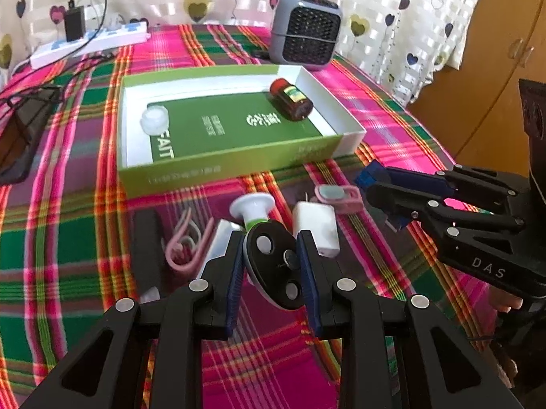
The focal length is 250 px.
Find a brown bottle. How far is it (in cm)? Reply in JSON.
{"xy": [291, 98], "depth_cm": 26.8}
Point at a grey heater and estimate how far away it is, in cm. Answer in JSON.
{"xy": [305, 30], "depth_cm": 33.8}
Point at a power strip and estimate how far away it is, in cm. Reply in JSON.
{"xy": [93, 46], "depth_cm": 32.4}
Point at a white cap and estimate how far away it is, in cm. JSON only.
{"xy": [155, 118], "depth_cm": 21.2}
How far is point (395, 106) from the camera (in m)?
0.402
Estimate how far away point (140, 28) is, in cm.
36.7
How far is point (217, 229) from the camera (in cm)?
16.9
